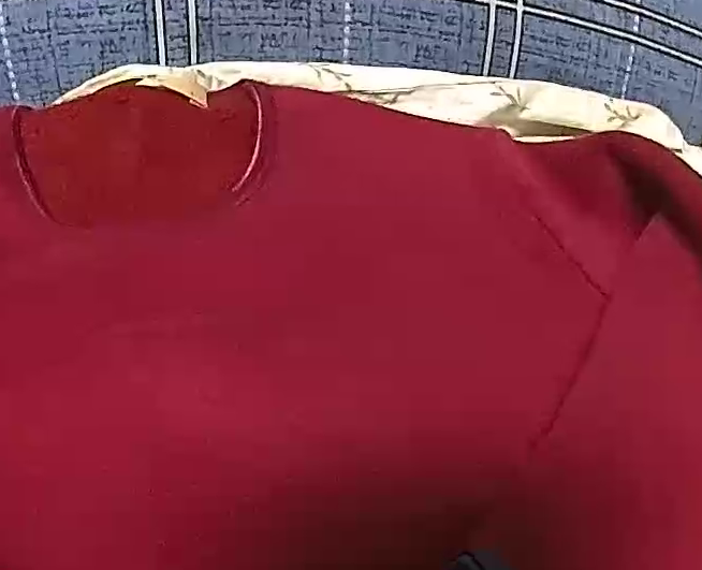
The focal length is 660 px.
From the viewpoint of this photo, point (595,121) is 314 millimeters away.
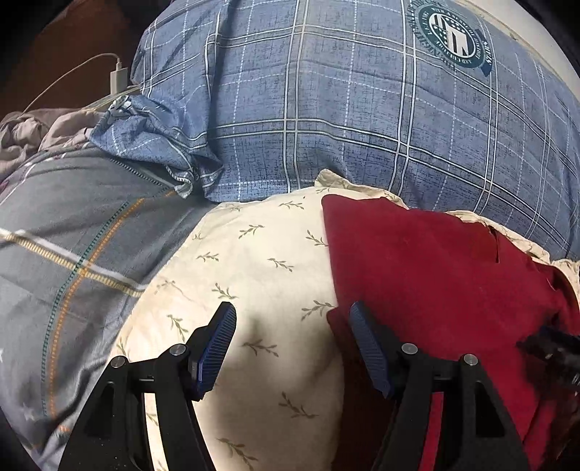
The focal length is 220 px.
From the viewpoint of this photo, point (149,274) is 208 millimeters away.
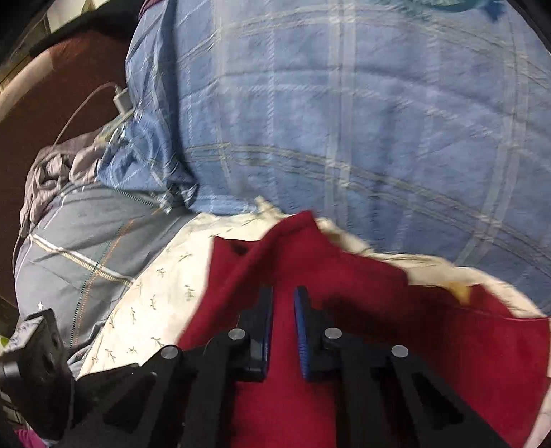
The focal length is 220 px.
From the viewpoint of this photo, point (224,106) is 256 millimeters away.
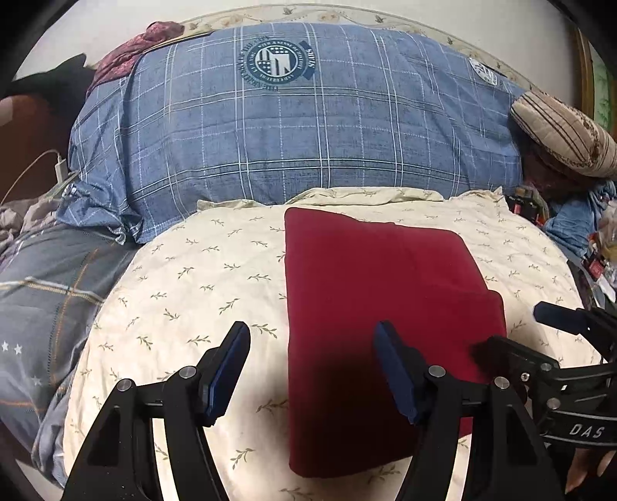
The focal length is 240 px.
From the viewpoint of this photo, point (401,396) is 77 millimeters away.
